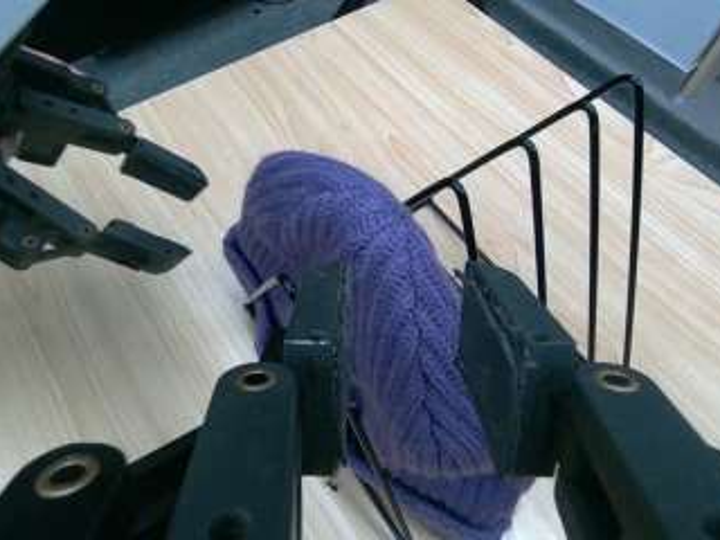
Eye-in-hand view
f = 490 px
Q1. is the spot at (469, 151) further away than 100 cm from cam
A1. no

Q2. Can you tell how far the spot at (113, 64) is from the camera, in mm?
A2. Roughly 1425 mm.

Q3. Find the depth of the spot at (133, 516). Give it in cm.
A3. It's roughly 5.9 cm from the lens.

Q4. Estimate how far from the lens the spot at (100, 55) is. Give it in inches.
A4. The depth is 56.3 in.

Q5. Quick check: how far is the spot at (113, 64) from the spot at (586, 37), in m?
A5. roughly 1.374 m

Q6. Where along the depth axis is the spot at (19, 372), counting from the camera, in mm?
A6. Its depth is about 311 mm.

